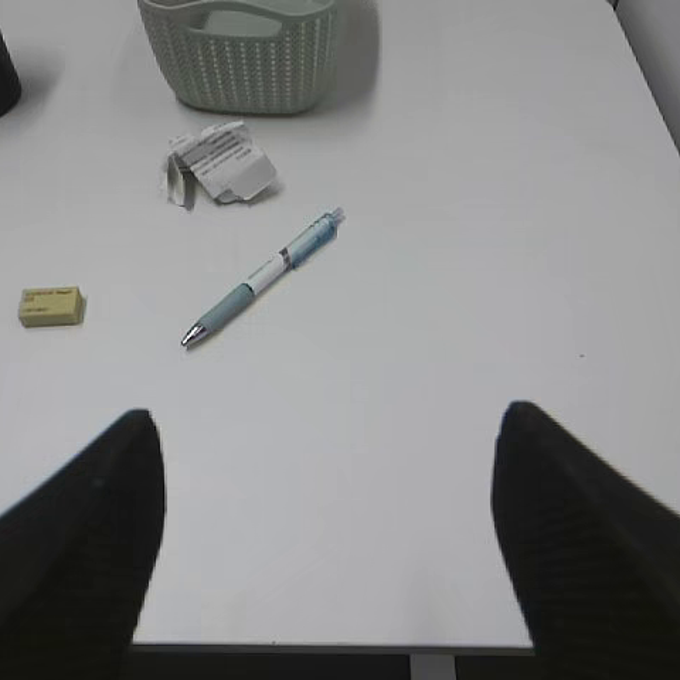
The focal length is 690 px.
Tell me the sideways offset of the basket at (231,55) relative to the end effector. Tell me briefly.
Approximately 6.2 centimetres left.
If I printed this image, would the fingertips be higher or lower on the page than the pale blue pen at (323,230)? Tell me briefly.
In the image, the fingertips appear lower than the pale blue pen at (323,230).
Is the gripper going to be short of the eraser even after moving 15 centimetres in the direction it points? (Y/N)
Y
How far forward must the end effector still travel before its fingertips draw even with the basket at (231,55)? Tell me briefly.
The basket at (231,55) is 41.7 centimetres ahead.
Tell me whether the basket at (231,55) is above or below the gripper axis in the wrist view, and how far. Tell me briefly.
3.6 centimetres up.
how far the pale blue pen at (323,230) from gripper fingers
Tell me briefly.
Estimated at 34.2 centimetres.
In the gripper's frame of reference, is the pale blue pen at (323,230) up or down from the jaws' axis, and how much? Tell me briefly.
Move the gripper 6.4 centimetres down.
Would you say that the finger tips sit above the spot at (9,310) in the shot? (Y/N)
N.
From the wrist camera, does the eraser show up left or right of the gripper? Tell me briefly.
Left, that's it.
